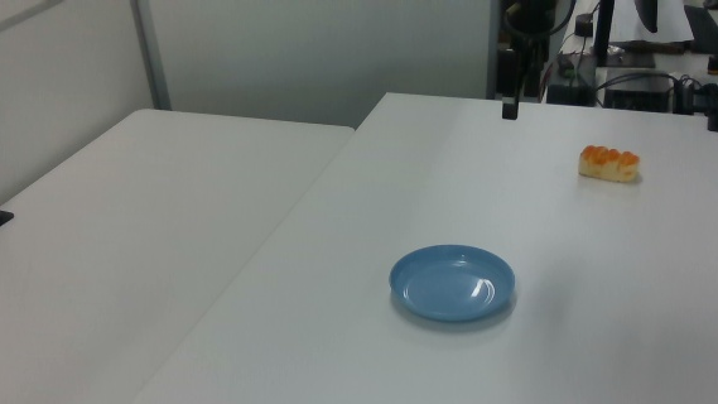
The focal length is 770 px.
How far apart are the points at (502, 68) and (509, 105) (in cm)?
5.9
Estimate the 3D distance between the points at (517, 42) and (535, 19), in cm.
3.7
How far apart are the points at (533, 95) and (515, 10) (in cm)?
16.6
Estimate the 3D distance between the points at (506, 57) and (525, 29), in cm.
4.5
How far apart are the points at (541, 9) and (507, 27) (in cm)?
4.9
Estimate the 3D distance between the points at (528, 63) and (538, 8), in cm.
7.5
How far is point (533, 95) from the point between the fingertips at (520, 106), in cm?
4.4
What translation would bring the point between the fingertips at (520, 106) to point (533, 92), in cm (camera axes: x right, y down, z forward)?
2.5, -2.7, 2.5
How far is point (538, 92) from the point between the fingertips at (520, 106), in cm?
4.6
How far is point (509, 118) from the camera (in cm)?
110.4
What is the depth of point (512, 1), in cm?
102.5
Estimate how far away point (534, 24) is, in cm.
103.3
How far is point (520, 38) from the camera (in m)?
1.05
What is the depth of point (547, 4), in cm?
102.2
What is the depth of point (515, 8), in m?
1.03
